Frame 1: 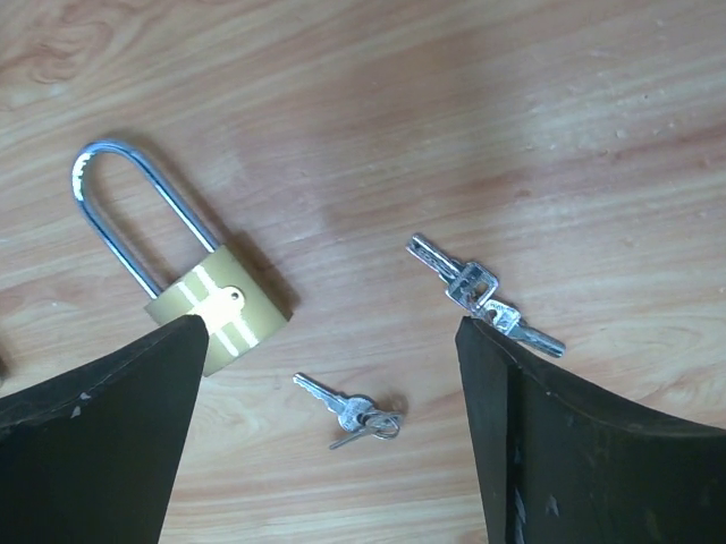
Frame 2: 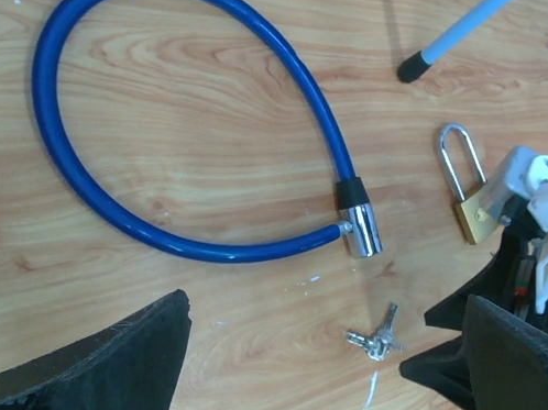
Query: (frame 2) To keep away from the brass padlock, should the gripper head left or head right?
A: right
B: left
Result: B
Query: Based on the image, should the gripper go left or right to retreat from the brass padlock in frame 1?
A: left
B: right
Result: B
